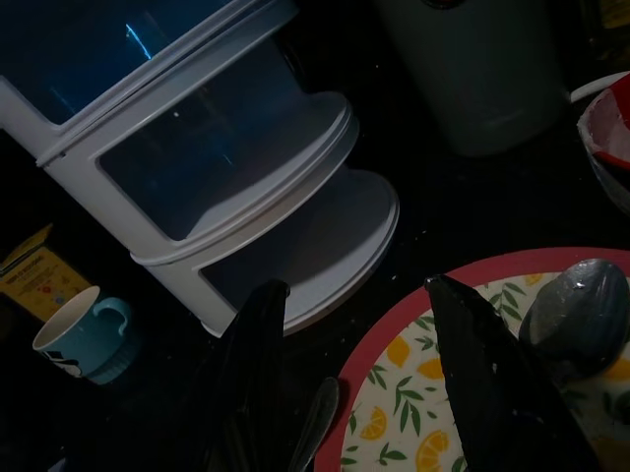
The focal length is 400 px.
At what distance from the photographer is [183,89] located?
23.5 cm

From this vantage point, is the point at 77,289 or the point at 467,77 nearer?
the point at 467,77

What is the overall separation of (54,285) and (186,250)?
27.7 cm

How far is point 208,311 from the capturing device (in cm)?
33.0

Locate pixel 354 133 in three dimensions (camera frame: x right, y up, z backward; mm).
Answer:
(27, 80, -319)

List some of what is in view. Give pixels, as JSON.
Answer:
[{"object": "stacked white container", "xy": [225, 188]}]

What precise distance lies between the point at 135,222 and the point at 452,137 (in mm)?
293

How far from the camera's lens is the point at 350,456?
0.688 ft

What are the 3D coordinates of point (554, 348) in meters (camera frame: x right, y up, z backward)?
(0.108, -0.053, -0.182)

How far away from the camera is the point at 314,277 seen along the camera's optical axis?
13.61 inches

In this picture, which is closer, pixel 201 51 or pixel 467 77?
pixel 201 51

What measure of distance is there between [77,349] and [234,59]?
33.5 centimetres

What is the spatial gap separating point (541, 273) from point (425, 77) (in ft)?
0.681

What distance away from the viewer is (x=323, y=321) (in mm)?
326

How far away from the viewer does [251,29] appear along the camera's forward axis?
247 mm

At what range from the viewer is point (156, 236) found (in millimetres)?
279

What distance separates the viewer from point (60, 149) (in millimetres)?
244

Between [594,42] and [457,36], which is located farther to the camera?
[594,42]
